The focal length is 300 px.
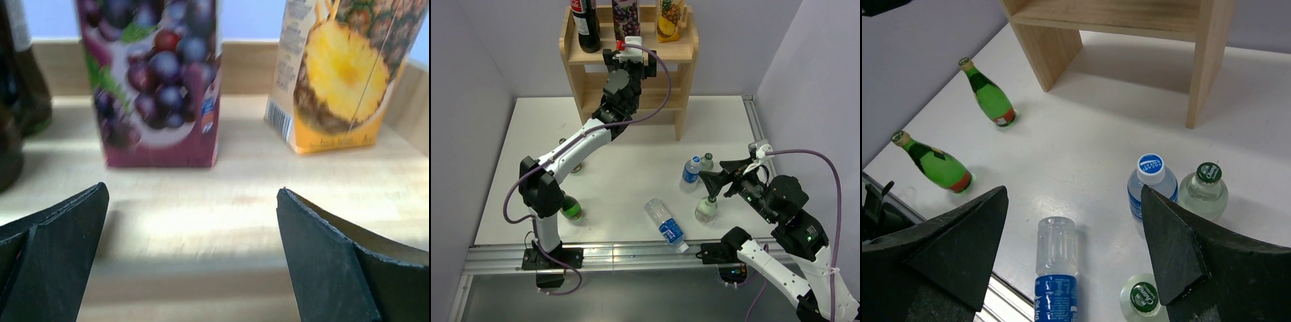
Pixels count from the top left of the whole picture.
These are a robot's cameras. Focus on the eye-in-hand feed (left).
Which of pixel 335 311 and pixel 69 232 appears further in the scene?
pixel 69 232

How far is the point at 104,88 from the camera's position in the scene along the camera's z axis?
0.524ft

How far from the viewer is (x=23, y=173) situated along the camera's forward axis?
182 mm

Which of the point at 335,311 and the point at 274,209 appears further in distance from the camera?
the point at 274,209

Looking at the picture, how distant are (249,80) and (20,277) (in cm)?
25.9

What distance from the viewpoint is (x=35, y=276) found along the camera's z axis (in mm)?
85

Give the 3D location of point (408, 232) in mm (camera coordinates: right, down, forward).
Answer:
(102, 37, 158)

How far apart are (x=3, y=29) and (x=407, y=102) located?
29.3cm

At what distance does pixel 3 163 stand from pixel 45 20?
251 millimetres

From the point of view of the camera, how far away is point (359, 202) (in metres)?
0.176

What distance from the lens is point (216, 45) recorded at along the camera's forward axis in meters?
0.155

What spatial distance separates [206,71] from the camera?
6.27 inches

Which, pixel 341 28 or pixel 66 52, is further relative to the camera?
pixel 66 52

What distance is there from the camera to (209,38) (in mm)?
150

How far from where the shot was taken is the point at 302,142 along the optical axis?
213 millimetres

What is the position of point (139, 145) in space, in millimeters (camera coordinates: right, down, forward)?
(-46, -9, 180)

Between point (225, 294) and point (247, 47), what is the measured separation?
276 millimetres

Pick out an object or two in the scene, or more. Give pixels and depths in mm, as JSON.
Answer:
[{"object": "grape juice carton", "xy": [155, 72], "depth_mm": 154}, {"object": "pineapple juice carton", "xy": [344, 57], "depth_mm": 180}]
